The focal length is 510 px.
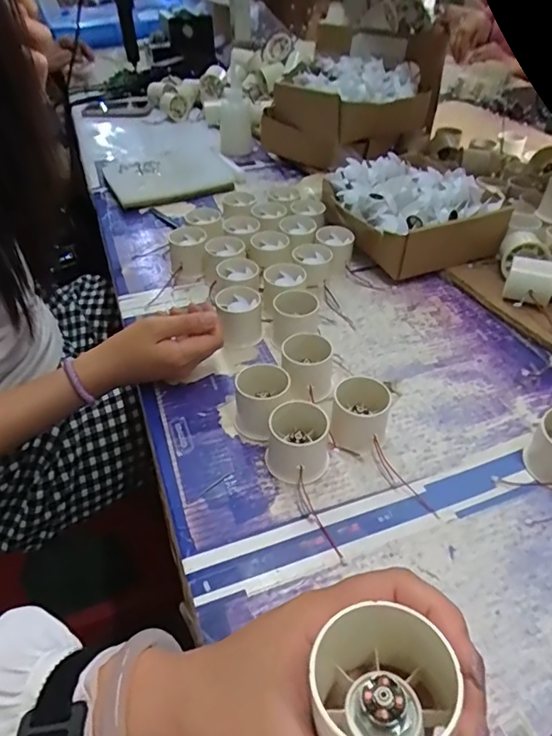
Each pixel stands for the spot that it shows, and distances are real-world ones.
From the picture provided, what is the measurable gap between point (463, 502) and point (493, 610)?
0.09m

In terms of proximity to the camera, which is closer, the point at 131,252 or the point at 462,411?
the point at 462,411

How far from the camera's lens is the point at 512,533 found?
1.324ft

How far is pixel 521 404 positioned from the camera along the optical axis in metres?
0.50

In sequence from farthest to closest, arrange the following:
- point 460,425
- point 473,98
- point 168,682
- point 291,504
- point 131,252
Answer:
point 473,98, point 131,252, point 460,425, point 291,504, point 168,682

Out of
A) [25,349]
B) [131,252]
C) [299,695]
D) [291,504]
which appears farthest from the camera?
[131,252]

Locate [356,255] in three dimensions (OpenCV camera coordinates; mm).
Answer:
(111, -154, 699)

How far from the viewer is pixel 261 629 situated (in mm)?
215

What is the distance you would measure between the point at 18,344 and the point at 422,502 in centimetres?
48.2

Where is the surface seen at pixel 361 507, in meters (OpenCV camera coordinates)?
(0.072, 0.117, 0.426)

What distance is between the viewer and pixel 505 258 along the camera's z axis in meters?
0.66

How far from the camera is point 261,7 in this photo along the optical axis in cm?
132.3

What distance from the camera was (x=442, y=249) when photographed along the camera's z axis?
0.66 meters

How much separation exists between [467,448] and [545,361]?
0.575ft

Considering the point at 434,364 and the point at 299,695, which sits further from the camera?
the point at 434,364

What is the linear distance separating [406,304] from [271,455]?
301mm

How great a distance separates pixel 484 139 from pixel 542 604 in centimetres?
87.4

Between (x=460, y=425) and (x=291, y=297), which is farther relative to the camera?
(x=291, y=297)

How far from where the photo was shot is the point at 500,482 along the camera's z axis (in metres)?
0.44

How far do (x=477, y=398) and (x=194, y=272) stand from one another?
0.39 meters

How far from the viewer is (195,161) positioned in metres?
0.99

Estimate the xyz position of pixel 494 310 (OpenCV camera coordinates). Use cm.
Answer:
(26.8, -7.0, 62.5)

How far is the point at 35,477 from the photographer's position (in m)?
0.60
